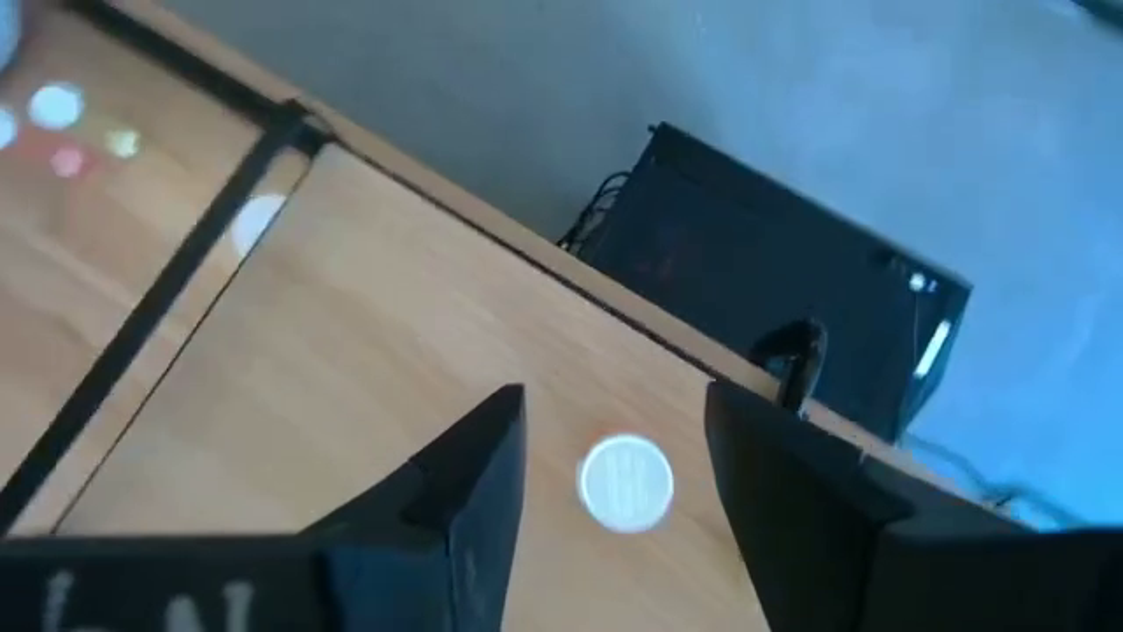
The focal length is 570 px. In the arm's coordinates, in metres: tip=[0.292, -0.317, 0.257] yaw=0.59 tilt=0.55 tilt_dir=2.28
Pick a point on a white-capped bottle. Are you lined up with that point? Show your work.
White-capped bottle: pixel (627, 483)
Going straight down, the gripper lands at: (609, 419)
Gap right in the picture ≈ 0.006 m
Gap up in the picture ≈ -0.025 m
Picture right, in the arm's axes = (cos(yaw), sin(yaw)) = (cos(0.59), sin(0.59)) = (0.831, 0.556)
Picture up, in the arm's axes = (-sin(yaw), cos(yaw)) = (-0.556, 0.831)
Move = gap right × picture right + gap up × picture up = 0.006 × (0.831, 0.556) + (-0.025) × (-0.556, 0.831) = (0.019, -0.017) m
Goal = tip + move = (0.292, -0.317) + (0.019, -0.017) = (0.311, -0.334) m
Distance to move = √(0.019² + (-0.017)²) = 0.025 m
Lined up (within 0.02 m)? 0.025 ≥ 0.02, so no
